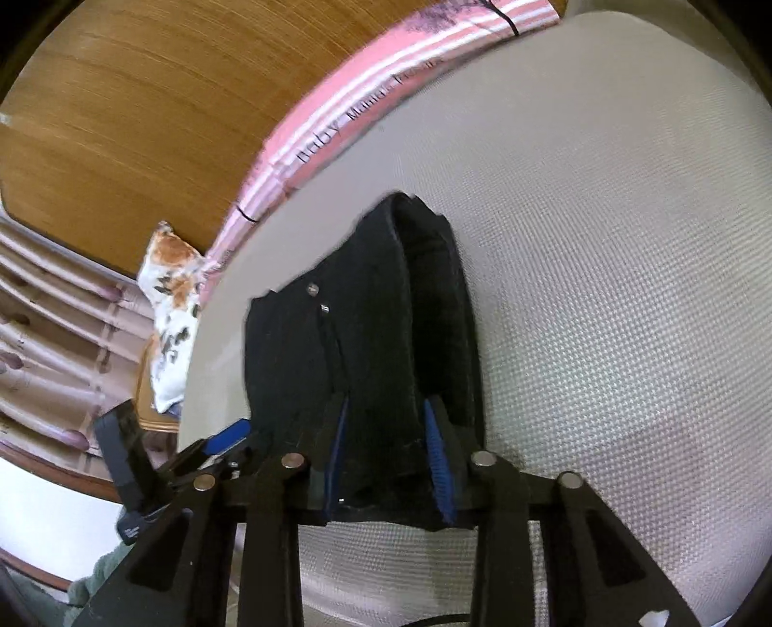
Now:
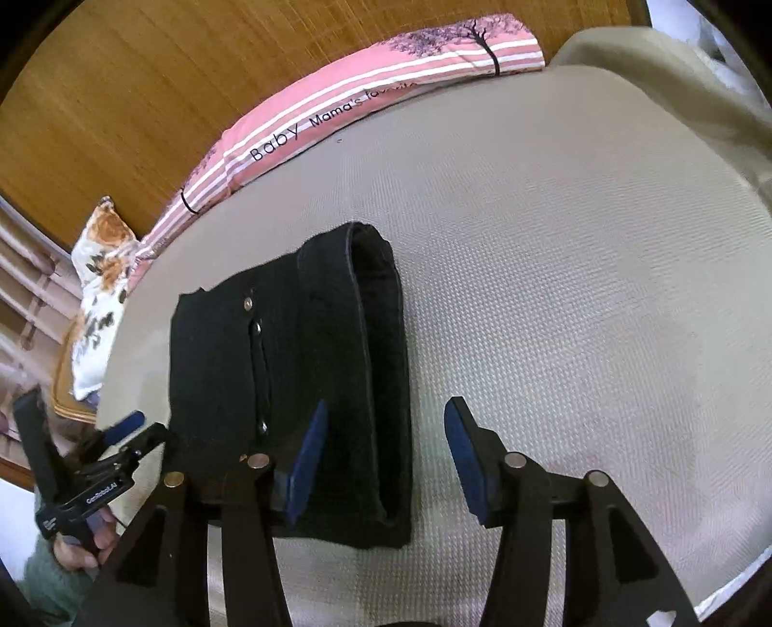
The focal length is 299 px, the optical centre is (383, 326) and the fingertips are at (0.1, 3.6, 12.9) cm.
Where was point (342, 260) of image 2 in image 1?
[388, 233]
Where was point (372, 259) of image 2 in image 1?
[424, 231]
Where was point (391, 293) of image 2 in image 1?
[447, 263]
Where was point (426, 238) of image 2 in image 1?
[480, 210]
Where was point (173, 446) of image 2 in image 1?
[253, 449]
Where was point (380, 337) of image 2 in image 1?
[444, 309]
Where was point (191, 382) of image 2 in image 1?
[267, 381]
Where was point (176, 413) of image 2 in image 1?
[255, 413]
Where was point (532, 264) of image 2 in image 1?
[589, 222]
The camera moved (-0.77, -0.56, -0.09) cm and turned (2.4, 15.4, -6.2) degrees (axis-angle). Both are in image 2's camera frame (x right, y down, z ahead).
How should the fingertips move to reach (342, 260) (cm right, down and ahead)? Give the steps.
Match in image 1: (388, 233)
Lens distortion: too large to triangulate
Depth: about 15.2 cm
Right of the camera: about -2.2 cm
Down from the camera: about -3.5 cm
From the fingertips = (right, down, depth) - fingertips = (-2.2, -3.5, 15.2) - (0.1, 3.6, 12.9) = (-2.3, -7.1, 2.3) cm
Would the fingertips close on that exact spot? no
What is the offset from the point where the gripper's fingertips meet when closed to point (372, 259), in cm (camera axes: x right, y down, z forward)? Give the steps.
Match in image 1: (424, 231)
Lens distortion: too large to triangulate
Depth: about 17.8 cm
Right of the camera = (x - centre x) * depth / focal length = (372 - 383) * 17.8 / 299 = -0.7 cm
Down from the camera = (y - centre y) * depth / focal length = (259 - 326) * 17.8 / 299 = -4.0 cm
From the fingertips = (right, down, depth) - fingertips = (-0.7, -4.0, 17.8) - (0.1, 3.6, 12.9) = (-0.8, -7.6, 4.9) cm
Would the fingertips close on that exact spot? no
